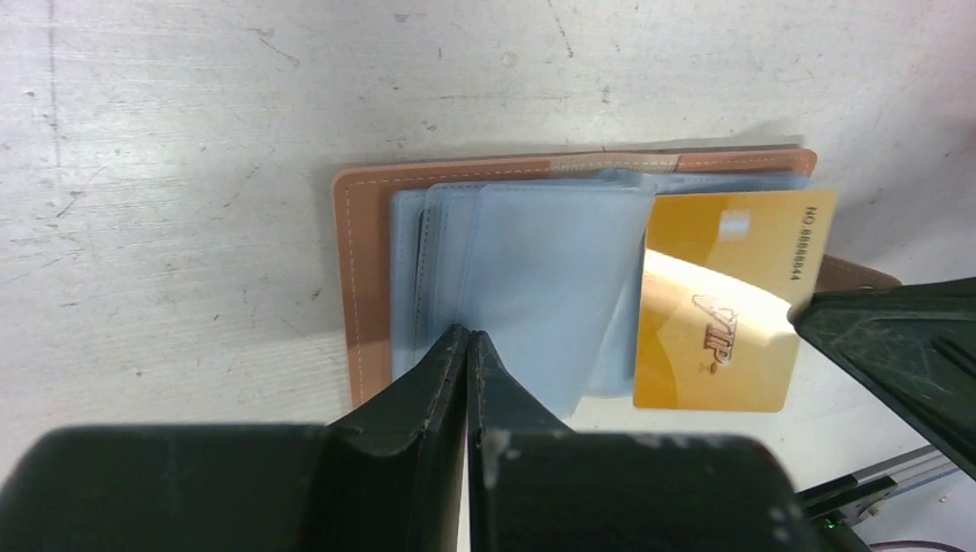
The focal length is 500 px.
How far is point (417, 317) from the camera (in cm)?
14.7
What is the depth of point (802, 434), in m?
0.33
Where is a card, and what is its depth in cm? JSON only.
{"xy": [737, 244], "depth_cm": 15.5}
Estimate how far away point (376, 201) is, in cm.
12.7
